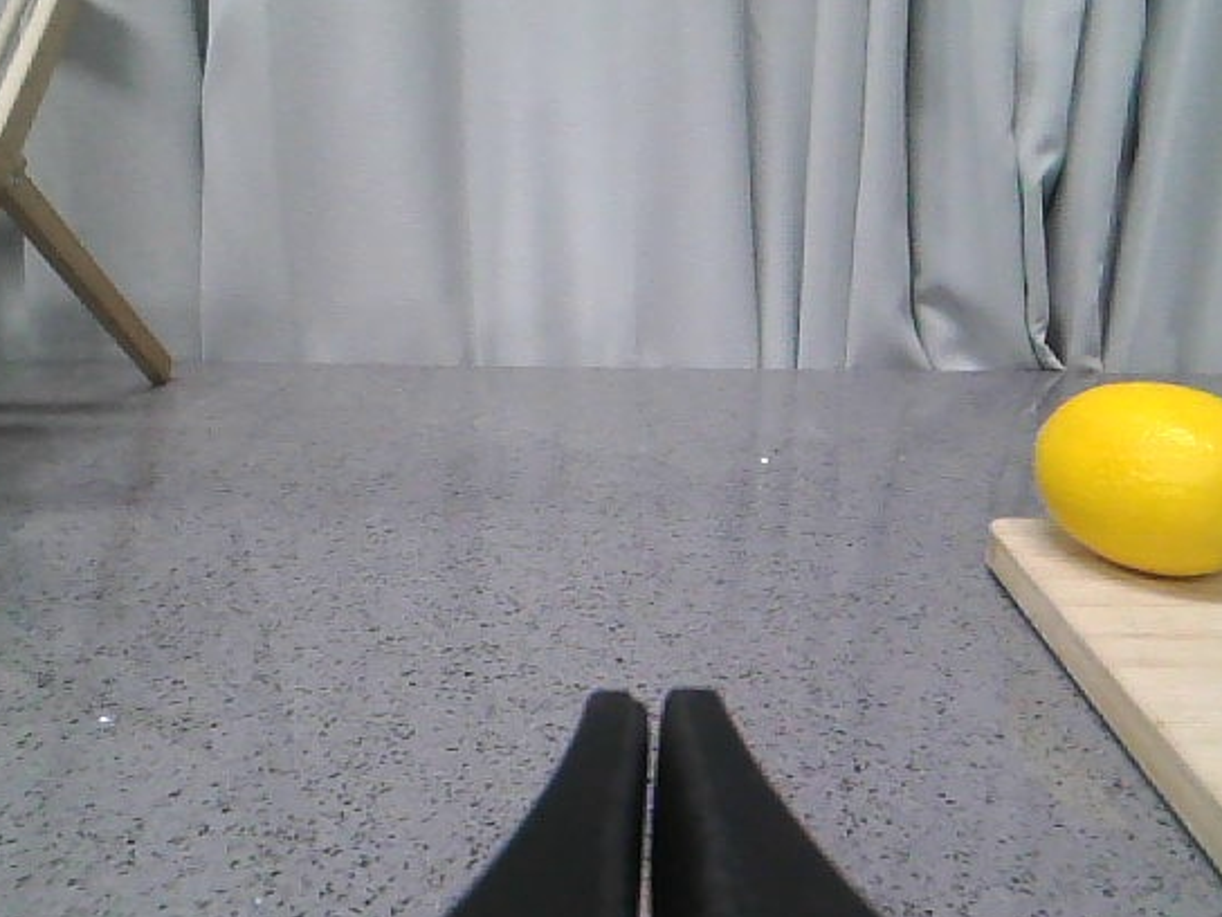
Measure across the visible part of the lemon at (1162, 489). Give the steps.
Actual size ~ 6.8 cm
Edges: (1162, 383), (1162, 574)
Apparent size = 574 - 383 = 191 px
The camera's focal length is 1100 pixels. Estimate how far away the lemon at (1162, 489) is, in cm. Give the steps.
Depth = focal length * actual size / apparent size = 1100 * 6.8 / 191 = 39.2 cm
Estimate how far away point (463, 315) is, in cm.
76.4
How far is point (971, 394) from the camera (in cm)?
70.6
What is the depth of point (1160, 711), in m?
0.304
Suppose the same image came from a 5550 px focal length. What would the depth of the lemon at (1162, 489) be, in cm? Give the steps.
Depth = focal length * actual size / apparent size = 5550 * 6.8 / 191 = 197.6 cm
